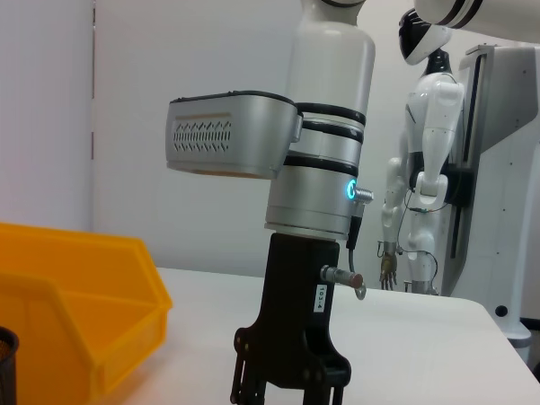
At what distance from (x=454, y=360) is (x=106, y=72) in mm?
652

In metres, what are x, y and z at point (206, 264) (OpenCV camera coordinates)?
(-0.104, 0.101, 0.890)

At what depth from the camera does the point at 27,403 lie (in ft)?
1.394

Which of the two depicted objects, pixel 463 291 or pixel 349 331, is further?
pixel 463 291

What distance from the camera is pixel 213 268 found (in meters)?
0.889

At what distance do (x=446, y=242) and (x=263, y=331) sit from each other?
5.931 feet

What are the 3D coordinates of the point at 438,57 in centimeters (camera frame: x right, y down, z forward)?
(60.3, -52.1, 197.8)

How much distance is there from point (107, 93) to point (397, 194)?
64.15 inches

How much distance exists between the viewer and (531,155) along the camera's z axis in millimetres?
1874

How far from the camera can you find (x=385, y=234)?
94.12 inches

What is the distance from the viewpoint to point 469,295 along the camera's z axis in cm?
200.9

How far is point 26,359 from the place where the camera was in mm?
414

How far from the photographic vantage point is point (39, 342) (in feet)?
1.338

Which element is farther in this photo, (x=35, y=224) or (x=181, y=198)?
(x=181, y=198)

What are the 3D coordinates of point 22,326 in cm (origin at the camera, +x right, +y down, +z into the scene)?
(-18.3, 9.2, 40.9)

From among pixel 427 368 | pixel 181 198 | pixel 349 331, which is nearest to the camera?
pixel 427 368

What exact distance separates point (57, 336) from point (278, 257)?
0.184 meters

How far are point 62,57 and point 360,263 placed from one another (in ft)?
6.737

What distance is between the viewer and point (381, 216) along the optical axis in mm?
2417

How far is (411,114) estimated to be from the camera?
2023mm

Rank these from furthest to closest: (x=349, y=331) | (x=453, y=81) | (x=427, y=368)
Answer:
(x=453, y=81) > (x=349, y=331) > (x=427, y=368)

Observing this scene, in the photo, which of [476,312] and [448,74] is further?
[448,74]

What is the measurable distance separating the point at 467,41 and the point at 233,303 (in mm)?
2055
